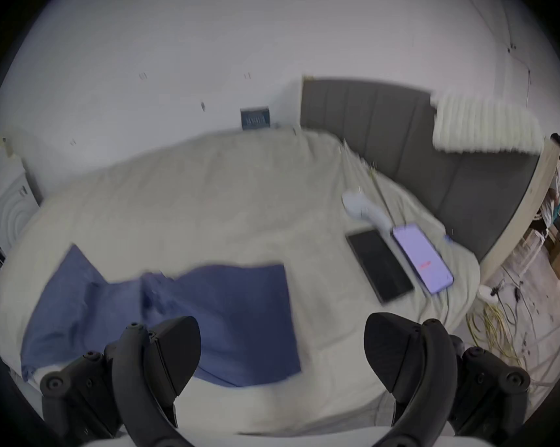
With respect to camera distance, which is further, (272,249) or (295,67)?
(295,67)

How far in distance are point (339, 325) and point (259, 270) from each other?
15.4 centimetres

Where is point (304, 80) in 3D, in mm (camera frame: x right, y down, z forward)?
(136, -828, 858)

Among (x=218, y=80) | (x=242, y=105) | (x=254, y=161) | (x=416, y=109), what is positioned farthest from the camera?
(x=242, y=105)

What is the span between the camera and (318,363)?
19.9 cm

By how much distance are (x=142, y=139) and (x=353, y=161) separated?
3.863 feet

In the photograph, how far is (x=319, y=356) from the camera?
0.676 feet

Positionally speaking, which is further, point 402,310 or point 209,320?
point 402,310

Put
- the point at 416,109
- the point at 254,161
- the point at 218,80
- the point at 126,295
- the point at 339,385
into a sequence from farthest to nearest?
the point at 218,80 → the point at 254,161 → the point at 416,109 → the point at 126,295 → the point at 339,385

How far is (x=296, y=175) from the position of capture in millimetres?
507

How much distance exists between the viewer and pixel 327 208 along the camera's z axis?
407mm

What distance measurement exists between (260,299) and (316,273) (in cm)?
10.4

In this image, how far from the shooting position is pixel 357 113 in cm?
54.0

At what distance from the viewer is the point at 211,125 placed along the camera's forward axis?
0.99 meters

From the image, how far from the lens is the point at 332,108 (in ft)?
2.21

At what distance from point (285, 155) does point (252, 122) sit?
2.072 feet

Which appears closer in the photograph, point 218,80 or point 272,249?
point 272,249

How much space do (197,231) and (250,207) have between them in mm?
128

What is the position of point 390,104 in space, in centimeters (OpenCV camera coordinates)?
(31.0, -34.5, 39.8)

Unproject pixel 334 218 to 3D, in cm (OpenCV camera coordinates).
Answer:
(11.8, -1.2, 38.9)

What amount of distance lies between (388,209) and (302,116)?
0.82m

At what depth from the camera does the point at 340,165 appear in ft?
1.76

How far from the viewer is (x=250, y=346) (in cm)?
20.5
